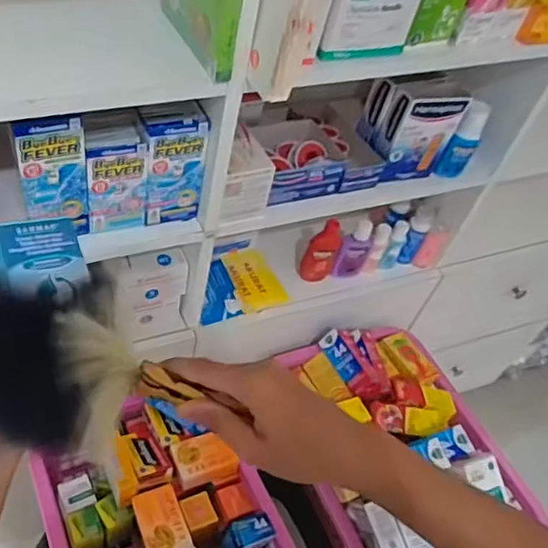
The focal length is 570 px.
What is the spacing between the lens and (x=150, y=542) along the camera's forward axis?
0.767 meters

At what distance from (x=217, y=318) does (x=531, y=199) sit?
114.9 centimetres

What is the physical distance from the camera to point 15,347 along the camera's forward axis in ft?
1.022

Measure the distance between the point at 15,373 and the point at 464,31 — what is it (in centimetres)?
65.9

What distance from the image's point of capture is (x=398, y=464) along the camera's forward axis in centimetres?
37.4

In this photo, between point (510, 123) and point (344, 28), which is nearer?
point (344, 28)

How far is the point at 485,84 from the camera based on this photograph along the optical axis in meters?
0.879

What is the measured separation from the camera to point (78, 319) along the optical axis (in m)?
0.338

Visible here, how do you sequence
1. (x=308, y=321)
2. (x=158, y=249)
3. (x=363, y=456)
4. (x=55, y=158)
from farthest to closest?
(x=308, y=321)
(x=158, y=249)
(x=55, y=158)
(x=363, y=456)

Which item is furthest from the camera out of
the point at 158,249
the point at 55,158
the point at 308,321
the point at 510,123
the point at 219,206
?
the point at 308,321

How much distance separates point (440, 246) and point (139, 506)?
0.677 meters

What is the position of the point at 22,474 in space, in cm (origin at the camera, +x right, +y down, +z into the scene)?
(-55.6, 44.4, 119.0)

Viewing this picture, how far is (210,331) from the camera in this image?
0.899 m

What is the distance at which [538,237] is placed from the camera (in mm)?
1743

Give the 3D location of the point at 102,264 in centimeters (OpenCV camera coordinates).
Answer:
(-25.5, -1.5, 81.2)

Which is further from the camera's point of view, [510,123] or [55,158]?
[510,123]

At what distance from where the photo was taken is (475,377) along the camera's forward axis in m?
1.810

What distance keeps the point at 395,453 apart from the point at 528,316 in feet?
5.009

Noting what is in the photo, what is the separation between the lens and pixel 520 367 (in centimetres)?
175.1

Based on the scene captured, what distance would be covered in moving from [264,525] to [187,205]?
0.464m

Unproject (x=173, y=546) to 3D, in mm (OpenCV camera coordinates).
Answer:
(-141, 371, 768)

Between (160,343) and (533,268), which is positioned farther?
(533,268)

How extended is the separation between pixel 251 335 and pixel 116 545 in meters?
0.393
